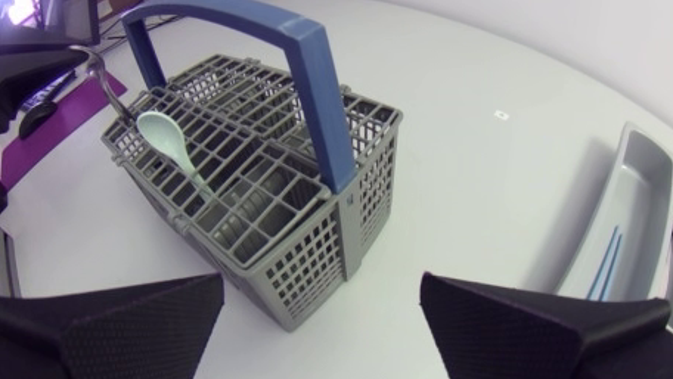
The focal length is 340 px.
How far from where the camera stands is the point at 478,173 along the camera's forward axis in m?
0.337

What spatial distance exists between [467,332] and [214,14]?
163mm

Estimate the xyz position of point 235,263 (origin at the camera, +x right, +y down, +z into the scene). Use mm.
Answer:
(-49, 36, 157)

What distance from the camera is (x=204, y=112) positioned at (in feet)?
0.778

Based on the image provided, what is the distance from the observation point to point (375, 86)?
1.490 feet

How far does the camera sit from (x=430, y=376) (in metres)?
0.215

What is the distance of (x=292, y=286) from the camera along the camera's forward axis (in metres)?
0.201

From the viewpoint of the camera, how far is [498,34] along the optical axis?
1.870 ft

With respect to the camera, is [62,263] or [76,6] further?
[76,6]

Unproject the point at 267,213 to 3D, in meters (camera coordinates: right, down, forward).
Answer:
(-0.035, 0.012, 0.170)

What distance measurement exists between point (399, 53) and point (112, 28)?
108.4 centimetres

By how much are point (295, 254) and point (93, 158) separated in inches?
17.32

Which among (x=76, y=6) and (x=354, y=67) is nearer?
(x=354, y=67)

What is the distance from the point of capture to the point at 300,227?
0.170 m

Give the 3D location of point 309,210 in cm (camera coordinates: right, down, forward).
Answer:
(-1.4, 1.1, 17.3)

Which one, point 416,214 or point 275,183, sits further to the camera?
point 416,214

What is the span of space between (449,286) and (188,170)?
0.576 feet

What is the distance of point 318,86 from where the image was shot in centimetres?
13.5

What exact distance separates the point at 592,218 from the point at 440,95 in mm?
263

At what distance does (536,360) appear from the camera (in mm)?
50

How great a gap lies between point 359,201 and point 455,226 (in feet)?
0.441

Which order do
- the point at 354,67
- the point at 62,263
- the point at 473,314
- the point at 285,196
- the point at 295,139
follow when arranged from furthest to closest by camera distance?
the point at 354,67 > the point at 62,263 > the point at 295,139 > the point at 285,196 > the point at 473,314

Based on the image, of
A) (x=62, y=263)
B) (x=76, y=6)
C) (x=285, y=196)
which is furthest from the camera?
(x=76, y=6)
